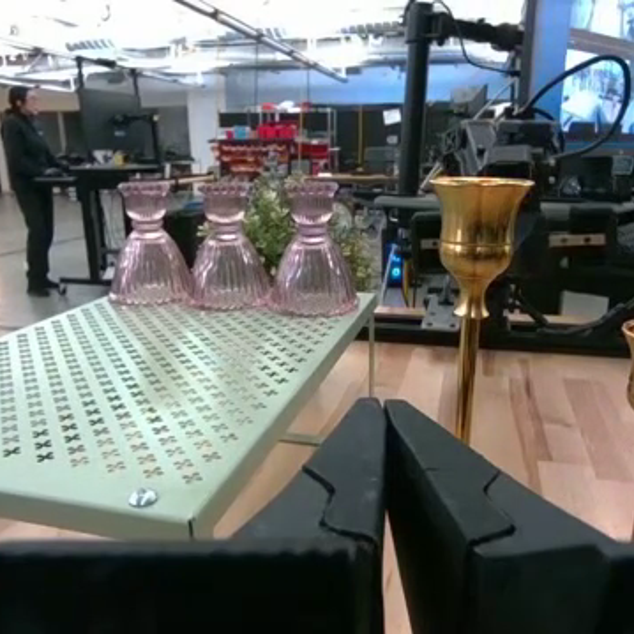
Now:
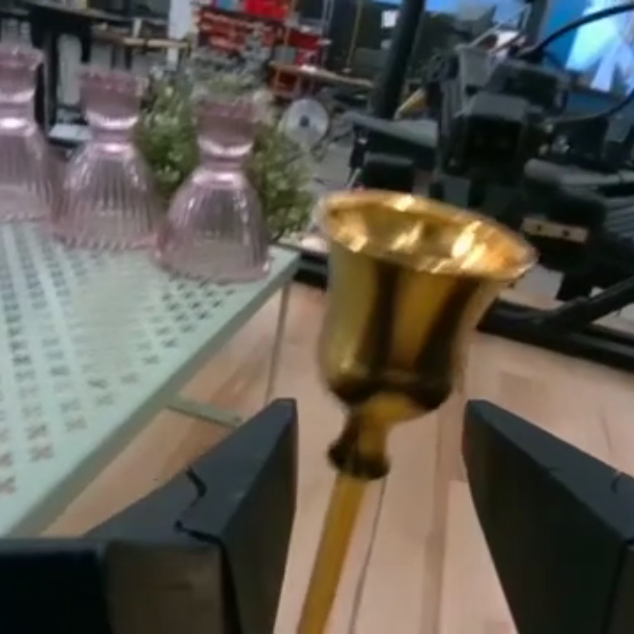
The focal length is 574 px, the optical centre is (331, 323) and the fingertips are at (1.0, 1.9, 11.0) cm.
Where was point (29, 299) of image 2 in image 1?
[188, 351]
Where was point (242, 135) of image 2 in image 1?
[323, 208]
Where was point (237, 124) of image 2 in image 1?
[319, 200]
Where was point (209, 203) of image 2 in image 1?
[306, 261]
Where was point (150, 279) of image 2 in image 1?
[271, 325]
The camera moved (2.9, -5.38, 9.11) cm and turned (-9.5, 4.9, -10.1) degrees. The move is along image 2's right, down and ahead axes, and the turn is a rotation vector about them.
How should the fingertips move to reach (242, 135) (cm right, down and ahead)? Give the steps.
Match in image 1: (323, 208)
Lens distortion: small
Without the rotation = (323, 208) rotated by (9.5, -4.9, 10.1) degrees = (302, 100)
Parallax in x = 302 − 242 = 60 px
Pixels from centre = 302 − 331 = -29 px
Depth = (focal length × move right − pixels from centre × move ahead) ÷ parallax = (574 × 2.9 − (-29) × 9.11) ÷ 60 = (1664.6 − (-264.19)) ÷ 60 = 1928.79 ÷ 60 = 32.1 cm
Right of the camera = (x − centre x) × depth ÷ focal length = (242 − 331) × 32.1 ÷ 574 = -5.0 cm
Down from the camera = (y − centre y) × depth ÷ focal length = (135 − 323) × 32.1 ÷ 574 = -10.5 cm
Offset = (right, down, depth) − fingertips = (-5.0, -10.5, 32.1) − (1.0, 1.9, 11.0) = (-6.0, -12.4, 21.1) cm
Between the fingers? no
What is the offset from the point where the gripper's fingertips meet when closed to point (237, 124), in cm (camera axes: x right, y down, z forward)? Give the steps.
Match in image 1: (319, 200)
Lens distortion: small
Without the rotation = (319, 200) rotated by (9.5, -4.9, 10.1) degrees = (300, 91)
Parallax in x = 300 − 237 = 63 px
Pixels from centre = 300 − 331 = -31 px
Depth = (focal length × move right − pixels from centre × move ahead) ÷ parallax = (574 × 2.9 − (-31) × 9.11) ÷ 63 = (1664.6 − (-282.41)) ÷ 63 = 1947.01 ÷ 63 = 30.9 cm
Right of the camera = (x − centre x) × depth ÷ focal length = (237 − 331) × 30.9 ÷ 574 = -5.1 cm
Down from the camera = (y − centre y) × depth ÷ focal length = (124 − 323) × 30.9 ÷ 574 = -10.7 cm
Offset = (right, down, depth) − fingertips = (-5.1, -10.7, 30.9) − (1.0, 1.9, 11.0) = (-6.1, -12.6, 19.9) cm
Between the fingers? no
